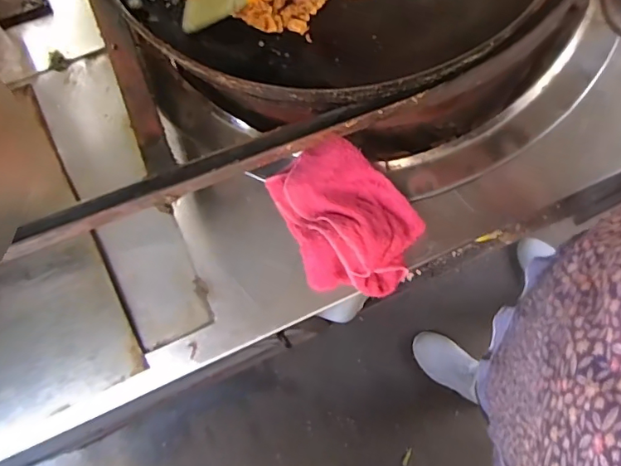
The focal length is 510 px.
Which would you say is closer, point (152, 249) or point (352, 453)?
point (152, 249)

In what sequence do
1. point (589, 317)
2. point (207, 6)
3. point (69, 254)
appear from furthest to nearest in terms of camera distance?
point (69, 254) > point (207, 6) > point (589, 317)

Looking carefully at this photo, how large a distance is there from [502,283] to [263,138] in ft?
2.837

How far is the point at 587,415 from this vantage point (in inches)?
10.38

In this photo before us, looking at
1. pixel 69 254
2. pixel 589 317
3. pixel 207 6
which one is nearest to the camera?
pixel 589 317

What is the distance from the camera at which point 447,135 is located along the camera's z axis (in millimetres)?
632

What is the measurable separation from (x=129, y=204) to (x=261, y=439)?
0.903 m

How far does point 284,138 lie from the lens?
1.673 feet

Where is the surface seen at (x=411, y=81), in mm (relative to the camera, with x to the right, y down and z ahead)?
(99, -147, 480)

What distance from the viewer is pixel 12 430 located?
1.742ft

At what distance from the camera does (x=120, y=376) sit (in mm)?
549

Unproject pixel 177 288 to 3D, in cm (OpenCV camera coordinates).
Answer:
(-13.7, 5.8, 56.4)

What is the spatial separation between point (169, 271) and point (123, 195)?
0.101 metres

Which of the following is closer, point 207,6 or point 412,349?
point 207,6

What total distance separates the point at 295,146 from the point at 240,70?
0.109 m

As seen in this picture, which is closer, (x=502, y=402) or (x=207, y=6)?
(x=207, y=6)

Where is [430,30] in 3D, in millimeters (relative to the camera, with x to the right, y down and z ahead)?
(121, -204, 492)

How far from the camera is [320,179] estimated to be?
1.740ft

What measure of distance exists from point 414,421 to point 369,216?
0.842 m

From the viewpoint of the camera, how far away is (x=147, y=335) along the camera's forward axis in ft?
1.828

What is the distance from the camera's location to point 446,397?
1.182 metres

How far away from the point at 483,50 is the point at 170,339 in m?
0.430

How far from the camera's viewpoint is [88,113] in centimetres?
60.2
